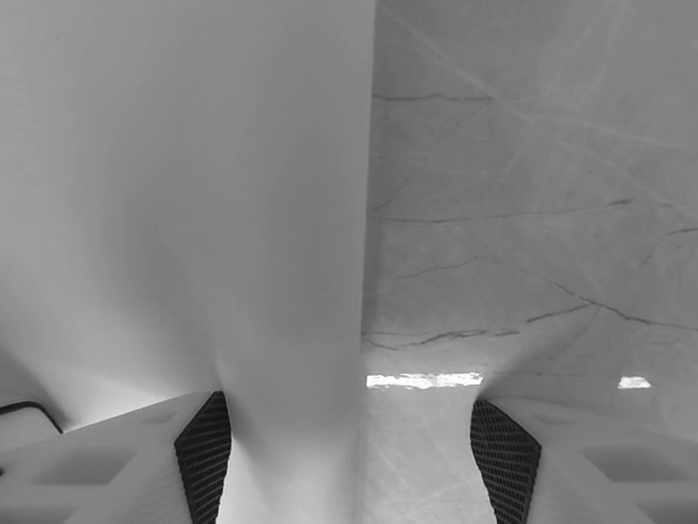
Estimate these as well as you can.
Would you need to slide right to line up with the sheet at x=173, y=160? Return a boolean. false
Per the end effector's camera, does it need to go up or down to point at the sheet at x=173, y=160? In the picture, up.
